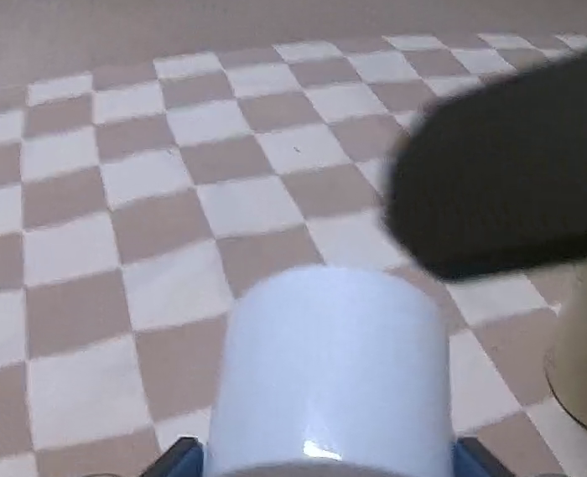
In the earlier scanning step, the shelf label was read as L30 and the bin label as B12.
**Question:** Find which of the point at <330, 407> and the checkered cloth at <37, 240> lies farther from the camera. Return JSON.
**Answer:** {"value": "checkered cloth"}

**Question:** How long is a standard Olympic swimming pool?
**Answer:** 50 metres

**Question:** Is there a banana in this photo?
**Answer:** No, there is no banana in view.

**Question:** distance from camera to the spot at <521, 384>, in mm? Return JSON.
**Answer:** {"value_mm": 212}

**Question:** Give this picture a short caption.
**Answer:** White rounded object over a checkered surface

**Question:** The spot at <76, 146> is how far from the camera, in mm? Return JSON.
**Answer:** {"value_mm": 314}

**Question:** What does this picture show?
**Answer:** A smooth white rounded object in front of a brown-and-white checkered surface, with a blurry dark object and part of a beige round object on the right.

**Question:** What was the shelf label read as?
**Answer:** The shelf label was read as L30.

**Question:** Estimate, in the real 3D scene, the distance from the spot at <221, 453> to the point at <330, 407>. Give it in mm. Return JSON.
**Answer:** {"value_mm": 26}

